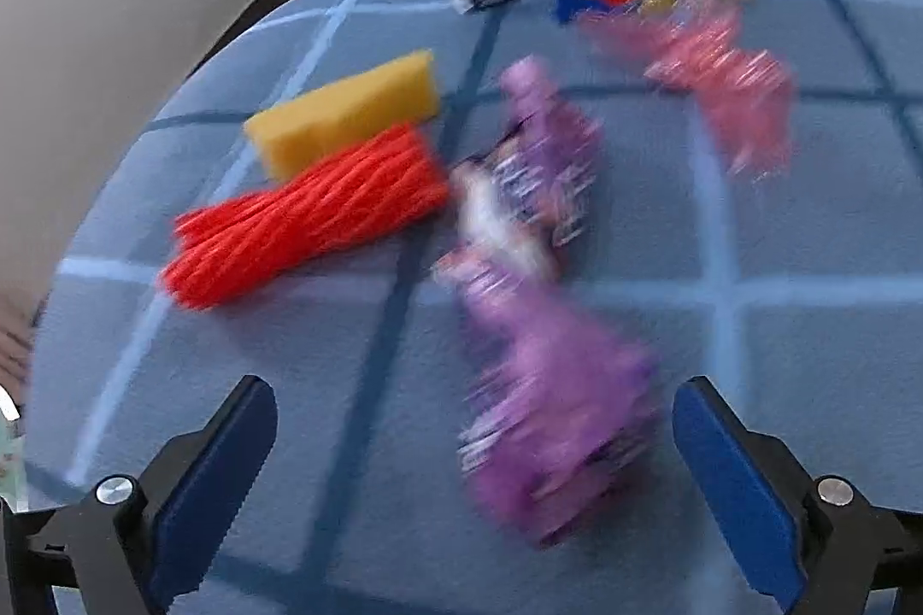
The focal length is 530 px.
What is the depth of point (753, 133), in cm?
17.1
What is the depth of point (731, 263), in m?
0.160
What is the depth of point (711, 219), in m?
0.172
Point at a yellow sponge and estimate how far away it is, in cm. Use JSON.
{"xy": [337, 115], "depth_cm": 20.4}
